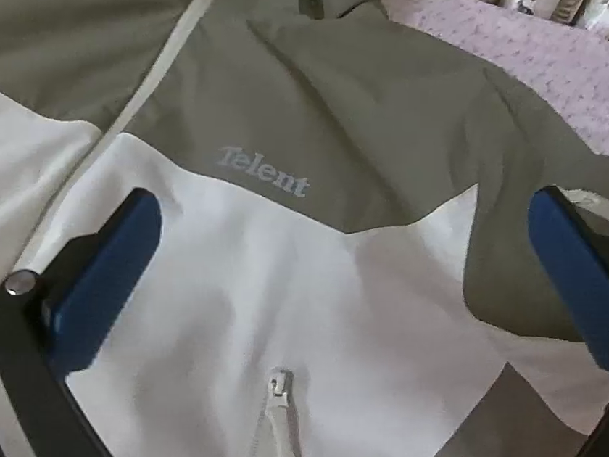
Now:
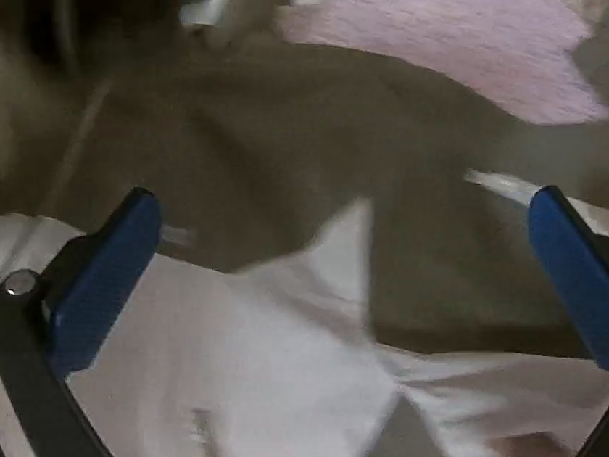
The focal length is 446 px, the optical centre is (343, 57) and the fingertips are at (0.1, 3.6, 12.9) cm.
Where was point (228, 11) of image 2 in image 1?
out of view
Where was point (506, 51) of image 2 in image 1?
[576, 87]
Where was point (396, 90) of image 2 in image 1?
[502, 96]
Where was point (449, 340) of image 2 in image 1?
[533, 327]
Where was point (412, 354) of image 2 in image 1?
[508, 333]
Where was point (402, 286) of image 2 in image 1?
[496, 272]
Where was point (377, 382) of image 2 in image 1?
[486, 356]
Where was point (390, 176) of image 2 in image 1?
[495, 171]
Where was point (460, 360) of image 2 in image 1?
[542, 345]
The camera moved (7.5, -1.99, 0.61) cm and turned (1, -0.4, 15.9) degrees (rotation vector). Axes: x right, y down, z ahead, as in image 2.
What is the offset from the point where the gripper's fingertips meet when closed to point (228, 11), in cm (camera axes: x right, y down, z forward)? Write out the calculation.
Match in image 1: out of view, so can't triangulate
Depth ≈ 32.6 cm
Right of the camera ≈ -8.7 cm
Down from the camera ≈ -3.5 cm
Offset = (right, down, depth) − fingertips = (-8.7, -3.5, 32.6) − (0.1, 3.6, 12.9) = (-8.8, -7.1, 19.7) cm
Would closing now pinch that exact spot? no
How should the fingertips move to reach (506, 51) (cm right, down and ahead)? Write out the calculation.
Match in image 1: (576, 87)
Lens distortion: too large to triangulate
Depth ≈ 34.6 cm
Right of the camera ≈ 13.2 cm
Down from the camera ≈ -0.5 cm
Offset = (right, down, depth) − fingertips = (13.2, -0.5, 34.6) − (0.1, 3.6, 12.9) = (13.1, -4.1, 21.7) cm
Would closing now pinch that exact spot? no
